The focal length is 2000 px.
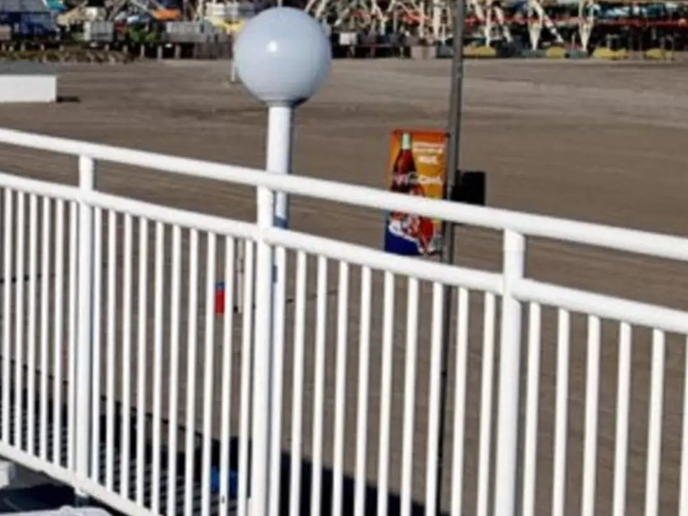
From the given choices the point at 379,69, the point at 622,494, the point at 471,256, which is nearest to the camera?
the point at 622,494

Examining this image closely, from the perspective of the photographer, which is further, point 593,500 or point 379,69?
point 379,69

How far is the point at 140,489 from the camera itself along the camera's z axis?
16.9 ft

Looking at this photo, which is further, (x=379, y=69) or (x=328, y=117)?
(x=379, y=69)

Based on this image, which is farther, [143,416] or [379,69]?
[379,69]

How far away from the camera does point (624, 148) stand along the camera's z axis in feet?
100

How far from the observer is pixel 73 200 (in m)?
5.48

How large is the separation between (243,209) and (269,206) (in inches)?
512

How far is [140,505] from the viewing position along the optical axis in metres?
5.15

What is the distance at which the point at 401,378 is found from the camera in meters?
10.6

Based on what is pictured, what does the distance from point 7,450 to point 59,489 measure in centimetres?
21

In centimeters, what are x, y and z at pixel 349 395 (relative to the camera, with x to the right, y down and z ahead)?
(2, 67, 984)

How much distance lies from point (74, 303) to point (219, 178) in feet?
2.68

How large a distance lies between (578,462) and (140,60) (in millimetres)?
63094

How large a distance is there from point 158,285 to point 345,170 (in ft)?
64.7

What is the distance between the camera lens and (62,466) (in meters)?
5.65

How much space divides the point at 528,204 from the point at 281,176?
16.7m

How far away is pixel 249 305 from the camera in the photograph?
4918 mm

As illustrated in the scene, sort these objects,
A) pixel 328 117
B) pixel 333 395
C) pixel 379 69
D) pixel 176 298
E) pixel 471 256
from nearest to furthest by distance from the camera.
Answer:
pixel 176 298
pixel 333 395
pixel 471 256
pixel 328 117
pixel 379 69

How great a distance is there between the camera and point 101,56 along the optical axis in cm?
7093

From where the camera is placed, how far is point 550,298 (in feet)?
12.3

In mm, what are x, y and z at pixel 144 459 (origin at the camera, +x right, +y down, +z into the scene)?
(-584, 593, 5847)

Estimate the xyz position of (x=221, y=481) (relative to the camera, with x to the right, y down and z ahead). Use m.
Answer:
(-0.30, 0.55, 4.95)
